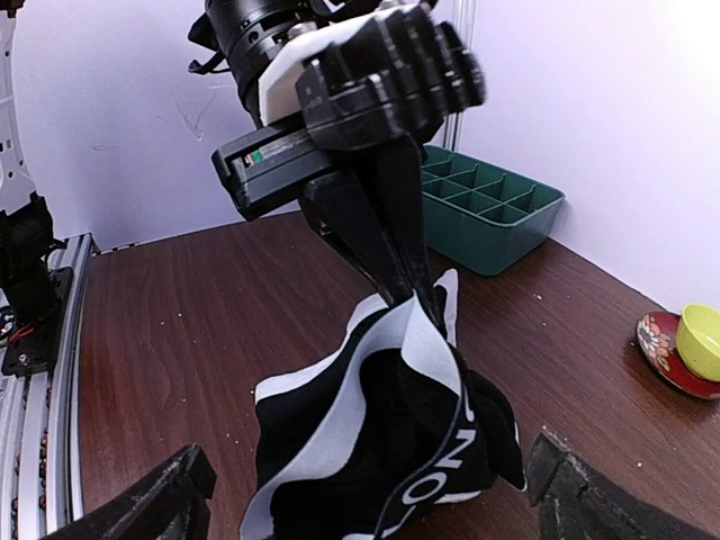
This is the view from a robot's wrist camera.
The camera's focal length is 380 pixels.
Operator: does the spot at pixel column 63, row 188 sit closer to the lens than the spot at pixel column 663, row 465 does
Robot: no
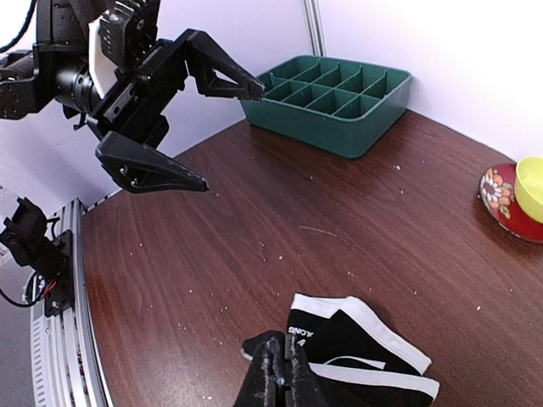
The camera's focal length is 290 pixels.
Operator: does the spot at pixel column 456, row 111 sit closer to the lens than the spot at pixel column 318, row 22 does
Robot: yes
